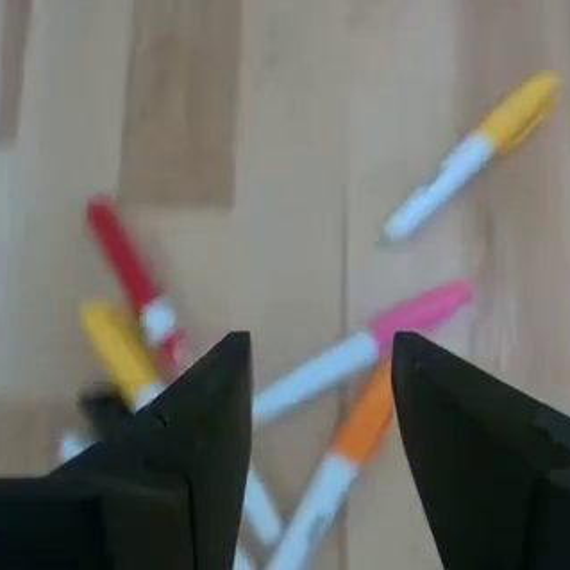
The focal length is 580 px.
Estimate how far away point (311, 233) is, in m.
0.223
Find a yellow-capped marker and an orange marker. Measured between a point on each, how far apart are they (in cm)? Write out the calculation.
Yellow-capped marker: at (520, 113), depth ≈ 21.8 cm
Orange marker: at (361, 435), depth ≈ 19.8 cm
Gap in the image plane ≈ 13.1 cm
Depth gap = 21.8 - 19.8 = 2.0 cm
Total distance = √(gap in the image plane² + depth gap²) = √(13.1² + 2.0²) = 13.3 cm
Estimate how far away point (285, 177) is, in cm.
22.7
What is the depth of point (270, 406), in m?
0.204
